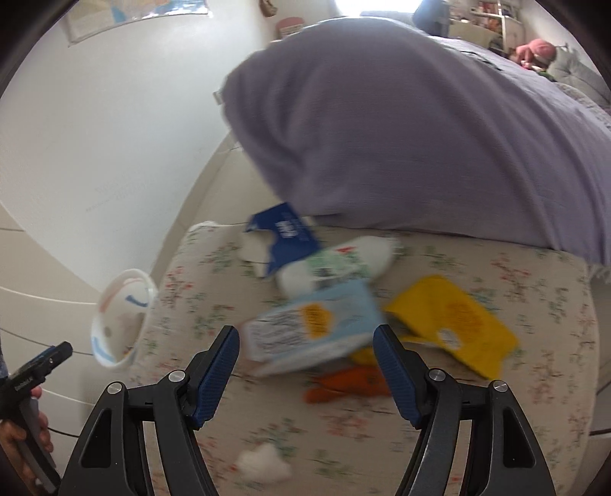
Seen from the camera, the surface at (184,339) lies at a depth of 9.3 in.
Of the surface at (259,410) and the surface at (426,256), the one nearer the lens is the surface at (259,410).
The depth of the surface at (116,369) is 9.9 in.
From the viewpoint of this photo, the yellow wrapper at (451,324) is 6.8 in away.
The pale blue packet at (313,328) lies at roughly 7.1 in from the camera.
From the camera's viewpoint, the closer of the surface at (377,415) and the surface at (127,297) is the surface at (377,415).
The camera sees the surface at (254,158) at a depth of 11.3 in.
